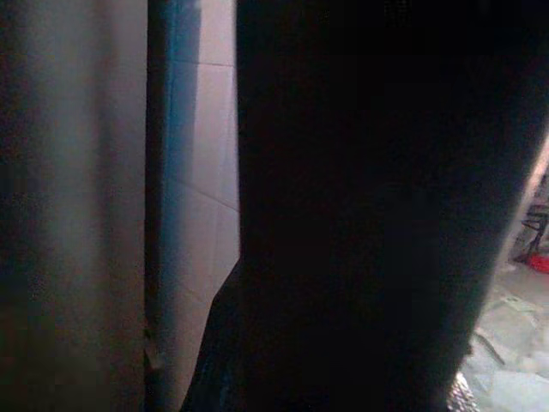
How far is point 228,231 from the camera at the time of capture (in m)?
0.602

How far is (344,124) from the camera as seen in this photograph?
1.99 inches

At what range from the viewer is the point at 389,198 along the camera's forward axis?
0.053 meters

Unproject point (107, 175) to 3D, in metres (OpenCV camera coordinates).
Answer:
(-0.268, -0.046, 0.552)

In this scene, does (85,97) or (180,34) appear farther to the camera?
(180,34)

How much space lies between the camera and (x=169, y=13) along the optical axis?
0.579m

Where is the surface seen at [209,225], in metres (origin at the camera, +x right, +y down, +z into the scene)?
(-0.120, 0.039, 0.637)

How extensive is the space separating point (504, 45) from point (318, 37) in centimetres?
2.6

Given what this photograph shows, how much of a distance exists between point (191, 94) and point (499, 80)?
0.618 m

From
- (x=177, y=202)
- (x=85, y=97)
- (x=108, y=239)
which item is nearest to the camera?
(x=85, y=97)

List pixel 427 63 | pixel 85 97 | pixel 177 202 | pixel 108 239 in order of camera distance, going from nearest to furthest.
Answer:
pixel 427 63 < pixel 85 97 < pixel 108 239 < pixel 177 202

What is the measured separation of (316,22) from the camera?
4.8cm

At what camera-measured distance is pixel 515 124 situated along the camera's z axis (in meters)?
0.050

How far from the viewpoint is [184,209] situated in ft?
2.265

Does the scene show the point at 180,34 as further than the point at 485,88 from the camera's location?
Yes

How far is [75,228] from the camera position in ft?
1.777

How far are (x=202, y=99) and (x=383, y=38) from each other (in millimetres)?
590

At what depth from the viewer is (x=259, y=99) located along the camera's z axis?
51mm

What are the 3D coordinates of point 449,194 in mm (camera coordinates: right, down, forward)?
(27, -1, 53)

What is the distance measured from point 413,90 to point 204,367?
0.192 ft

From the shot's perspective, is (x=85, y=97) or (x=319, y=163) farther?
(x=85, y=97)

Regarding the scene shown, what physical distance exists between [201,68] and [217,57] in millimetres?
44
